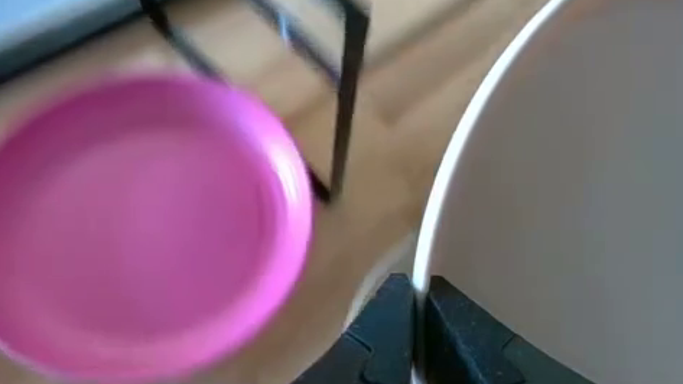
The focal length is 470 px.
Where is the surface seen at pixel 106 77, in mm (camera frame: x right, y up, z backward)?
(-150, 73, -316)

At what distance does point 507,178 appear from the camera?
114 millimetres

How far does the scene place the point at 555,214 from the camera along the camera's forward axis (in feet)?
0.392

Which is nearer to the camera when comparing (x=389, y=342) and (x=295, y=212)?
(x=389, y=342)

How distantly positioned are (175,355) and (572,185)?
0.224 meters

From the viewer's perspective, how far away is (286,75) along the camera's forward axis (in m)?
0.367

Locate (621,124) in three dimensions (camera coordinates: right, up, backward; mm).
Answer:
(75, 18, -120)

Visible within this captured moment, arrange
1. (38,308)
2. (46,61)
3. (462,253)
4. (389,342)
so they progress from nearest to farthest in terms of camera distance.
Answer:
1. (389,342)
2. (462,253)
3. (38,308)
4. (46,61)

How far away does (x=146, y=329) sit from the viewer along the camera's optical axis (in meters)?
0.275

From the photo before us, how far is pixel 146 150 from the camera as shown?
324mm

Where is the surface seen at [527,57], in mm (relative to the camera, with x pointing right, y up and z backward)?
(44, 32, -109)

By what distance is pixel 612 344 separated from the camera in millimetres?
125

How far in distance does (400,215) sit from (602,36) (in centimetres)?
22.3

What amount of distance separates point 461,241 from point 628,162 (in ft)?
0.182

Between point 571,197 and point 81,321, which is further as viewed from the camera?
point 81,321

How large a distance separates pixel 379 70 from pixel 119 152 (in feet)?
0.655

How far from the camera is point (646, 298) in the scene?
127 millimetres

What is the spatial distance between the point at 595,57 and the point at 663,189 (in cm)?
4.5

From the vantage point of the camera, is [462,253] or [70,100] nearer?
[462,253]

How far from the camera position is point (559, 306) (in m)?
0.121

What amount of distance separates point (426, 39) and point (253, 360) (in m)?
0.289

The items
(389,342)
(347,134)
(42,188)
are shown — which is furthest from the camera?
(42,188)

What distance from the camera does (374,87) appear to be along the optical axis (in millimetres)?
373
